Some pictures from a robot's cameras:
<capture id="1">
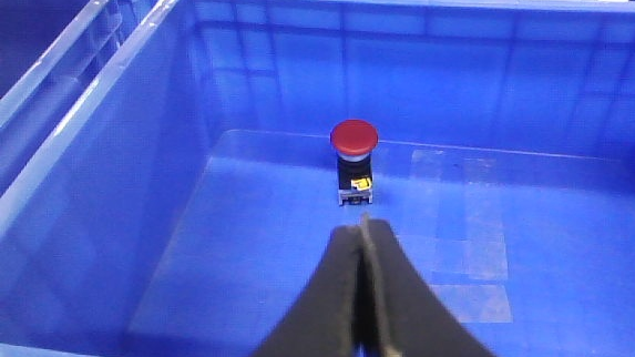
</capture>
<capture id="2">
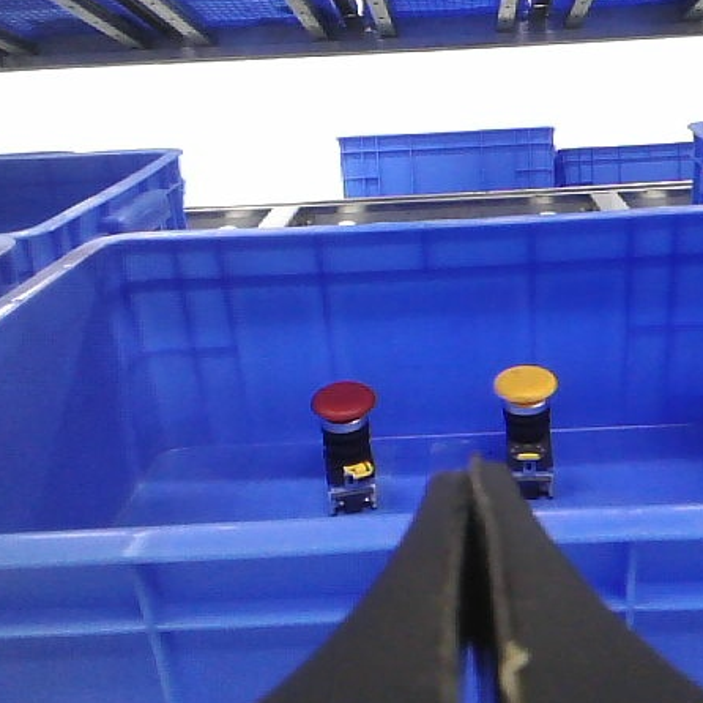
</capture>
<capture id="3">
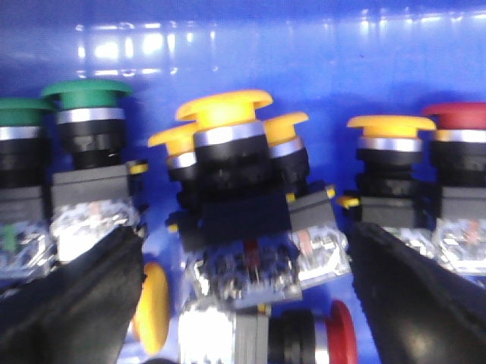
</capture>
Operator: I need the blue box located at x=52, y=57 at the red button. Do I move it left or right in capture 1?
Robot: Right.
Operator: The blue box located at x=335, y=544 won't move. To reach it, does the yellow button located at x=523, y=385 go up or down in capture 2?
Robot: Down.
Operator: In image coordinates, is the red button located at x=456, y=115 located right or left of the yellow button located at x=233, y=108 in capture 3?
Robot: Right.
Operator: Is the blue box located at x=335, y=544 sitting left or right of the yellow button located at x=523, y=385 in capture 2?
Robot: Left.
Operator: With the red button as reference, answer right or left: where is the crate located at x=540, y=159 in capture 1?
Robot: Right.
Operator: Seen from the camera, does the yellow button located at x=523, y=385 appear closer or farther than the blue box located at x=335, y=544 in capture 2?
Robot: Farther.
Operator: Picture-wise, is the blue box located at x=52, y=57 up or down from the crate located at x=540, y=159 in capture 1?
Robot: Up.
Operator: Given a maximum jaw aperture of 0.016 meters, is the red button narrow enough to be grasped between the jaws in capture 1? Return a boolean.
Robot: False
